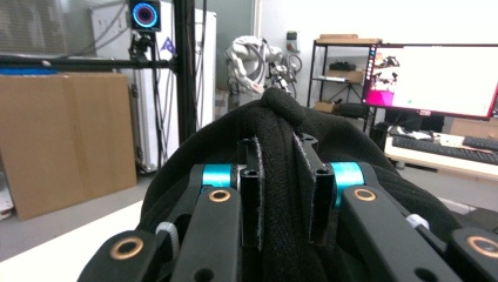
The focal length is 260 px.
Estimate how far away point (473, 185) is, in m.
1.431
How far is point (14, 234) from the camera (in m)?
1.476
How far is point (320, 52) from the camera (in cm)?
306.8
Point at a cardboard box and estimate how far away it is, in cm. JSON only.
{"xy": [66, 145], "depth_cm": 162.1}
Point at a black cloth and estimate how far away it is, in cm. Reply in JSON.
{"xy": [291, 261], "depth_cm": 8.2}
